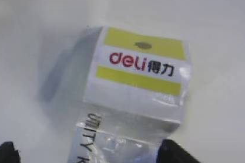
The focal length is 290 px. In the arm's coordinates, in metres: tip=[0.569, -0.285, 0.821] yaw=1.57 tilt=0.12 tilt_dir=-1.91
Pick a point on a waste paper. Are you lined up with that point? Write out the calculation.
Waste paper: pixel (124, 129)
Spot straight below the gripper: (85, 145)
Offset right in the image ~ 0.016 m
Offset up in the image ~ 0.009 m
Image right, in the arm's axes = (cos(yaw), sin(yaw)) = (cos(1.57), sin(1.57)) = (0.001, 1.000)
Image up, in the arm's axes = (-sin(yaw), cos(yaw)) = (-1.000, 0.001)
Move = offset right * image right + offset up * image up = 0.016 * (0.001, 1.000) + 0.009 * (-1.000, 0.001) = (-0.009, 0.016) m
Goal = tip + move = (0.569, -0.285) + (-0.009, 0.016) = (0.560, -0.269) m
Length of the move = sqrt((-0.009)**2 + 0.016**2) = 0.018 m
Lined up (within 0.02 m)? 0.018 < 0.02, so yes
